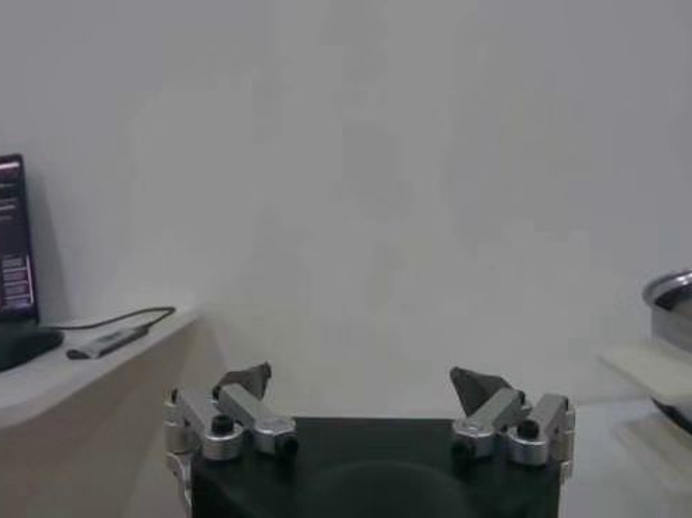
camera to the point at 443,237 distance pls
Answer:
Approximately 63.8cm.
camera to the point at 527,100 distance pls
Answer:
Approximately 61.1cm.
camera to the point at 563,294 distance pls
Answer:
Approximately 63.0cm.
